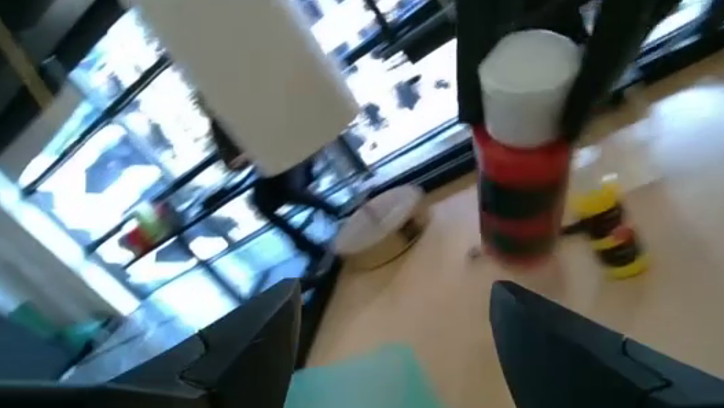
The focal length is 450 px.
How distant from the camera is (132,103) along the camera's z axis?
11.949 ft

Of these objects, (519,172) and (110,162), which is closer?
(519,172)

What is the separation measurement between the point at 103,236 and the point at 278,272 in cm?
234.9

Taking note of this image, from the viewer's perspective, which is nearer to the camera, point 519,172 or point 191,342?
point 191,342

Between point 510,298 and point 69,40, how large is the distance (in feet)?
13.939

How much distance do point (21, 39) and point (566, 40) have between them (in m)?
4.400

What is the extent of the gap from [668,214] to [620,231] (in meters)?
0.073

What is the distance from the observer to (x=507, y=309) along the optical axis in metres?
0.095

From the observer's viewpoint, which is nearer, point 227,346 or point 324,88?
point 227,346

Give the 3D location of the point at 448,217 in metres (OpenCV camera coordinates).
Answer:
(0.109, 0.018, 0.564)

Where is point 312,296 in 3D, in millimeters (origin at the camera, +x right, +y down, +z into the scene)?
(-65, 121, 579)

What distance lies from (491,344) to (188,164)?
3.893 m

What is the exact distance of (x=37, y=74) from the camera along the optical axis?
3.541m

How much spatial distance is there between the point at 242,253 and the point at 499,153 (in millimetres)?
4175

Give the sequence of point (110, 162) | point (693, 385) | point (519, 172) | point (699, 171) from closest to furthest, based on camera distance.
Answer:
point (693, 385)
point (519, 172)
point (699, 171)
point (110, 162)

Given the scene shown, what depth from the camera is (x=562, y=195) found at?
0.148 m

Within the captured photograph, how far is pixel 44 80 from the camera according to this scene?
3603 mm

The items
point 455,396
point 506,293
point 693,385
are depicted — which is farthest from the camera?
point 455,396

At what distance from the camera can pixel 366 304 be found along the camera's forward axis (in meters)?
0.516

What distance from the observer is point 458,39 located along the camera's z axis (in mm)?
140

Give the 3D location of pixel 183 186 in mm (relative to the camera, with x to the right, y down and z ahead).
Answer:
(-1597, -158, 3942)

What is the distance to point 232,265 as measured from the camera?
13.208ft

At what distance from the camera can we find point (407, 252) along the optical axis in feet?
1.824
